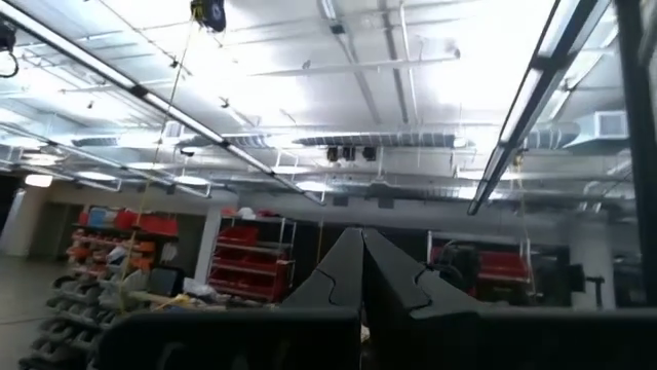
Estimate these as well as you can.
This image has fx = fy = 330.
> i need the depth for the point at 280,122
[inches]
around 181.4 inches
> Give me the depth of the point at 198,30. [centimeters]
around 317.6 centimeters
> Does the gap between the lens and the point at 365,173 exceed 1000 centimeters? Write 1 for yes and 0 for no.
0
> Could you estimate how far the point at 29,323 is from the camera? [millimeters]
around 3381 millimeters
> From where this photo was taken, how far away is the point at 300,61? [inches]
around 135.2 inches
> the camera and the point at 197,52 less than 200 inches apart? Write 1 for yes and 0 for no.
1
